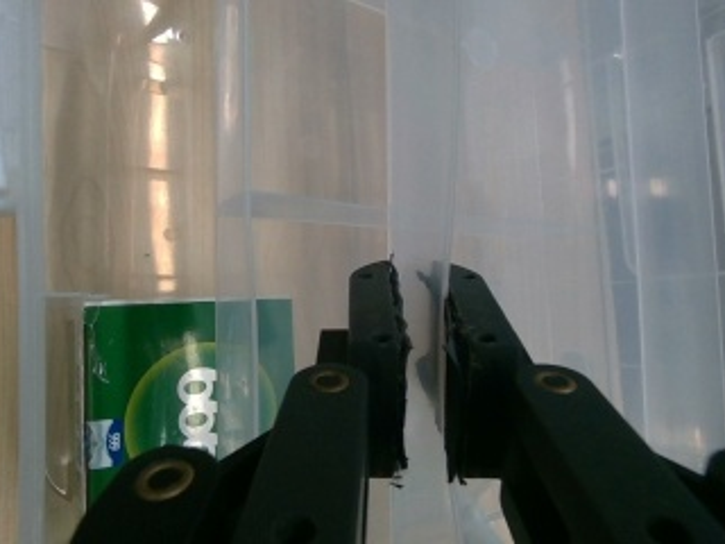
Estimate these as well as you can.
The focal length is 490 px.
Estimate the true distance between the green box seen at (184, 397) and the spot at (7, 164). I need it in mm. Approximately 89 millimetres.
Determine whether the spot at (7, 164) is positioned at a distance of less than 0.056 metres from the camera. No.
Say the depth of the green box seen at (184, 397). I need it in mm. Around 172 millimetres.
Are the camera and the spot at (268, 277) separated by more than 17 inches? No.
